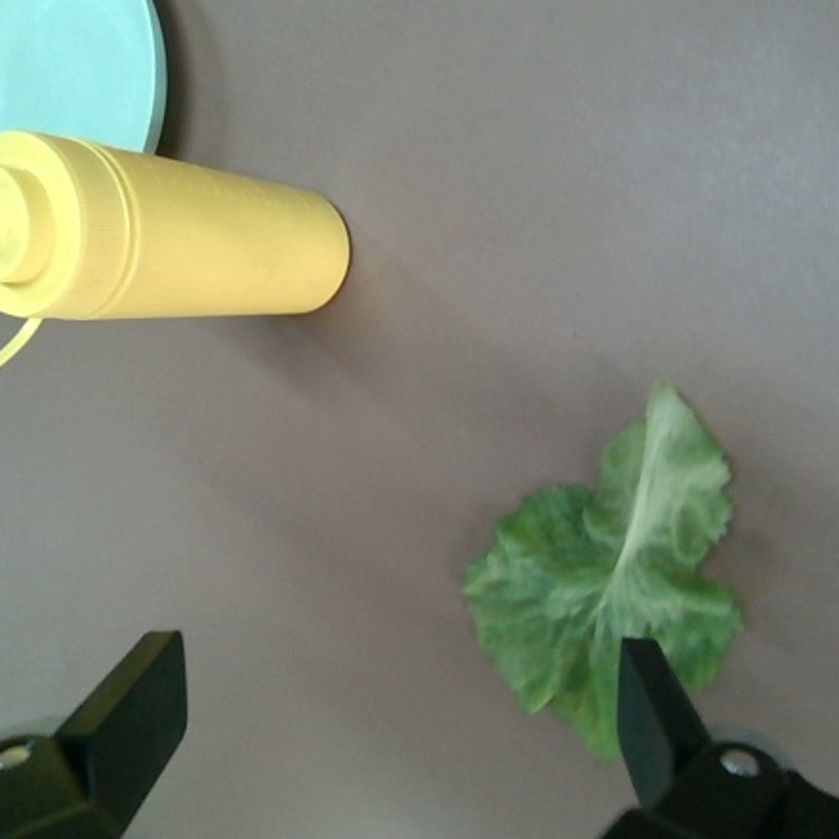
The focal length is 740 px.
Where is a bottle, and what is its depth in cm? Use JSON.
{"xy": [61, 227], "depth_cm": 23.2}
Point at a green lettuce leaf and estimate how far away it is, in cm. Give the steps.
Position in the image: (588, 571)
Edges: (548, 488), (711, 680)
Size in the image = √((711 − 548)² + (680 − 488)²) = 252 px
Physical size ≈ 11.0 cm
Depth = focal length × physical size / size in the image = 740 × 11.0 / 252 = 32.3 cm
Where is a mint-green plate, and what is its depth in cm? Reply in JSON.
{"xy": [40, 39], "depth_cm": 44.6}
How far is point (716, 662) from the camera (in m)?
0.32
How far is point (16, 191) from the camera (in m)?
0.23
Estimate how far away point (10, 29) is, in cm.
45.5
